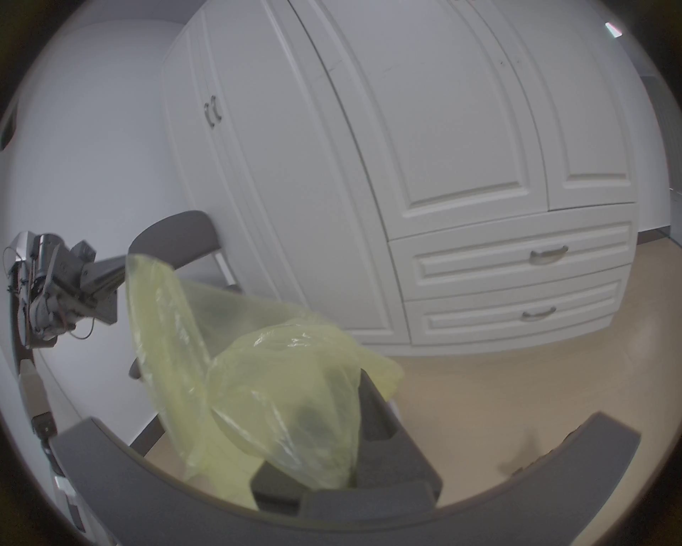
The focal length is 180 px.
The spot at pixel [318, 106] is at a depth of 33.6 cm.
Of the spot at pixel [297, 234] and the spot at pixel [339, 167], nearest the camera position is the spot at pixel [339, 167].
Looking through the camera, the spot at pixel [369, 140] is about 34.4 cm away.
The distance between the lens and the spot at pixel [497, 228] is 32.4 cm.
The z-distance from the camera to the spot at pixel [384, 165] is 36.1 cm.
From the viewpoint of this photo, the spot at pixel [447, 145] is 29.4 cm away.
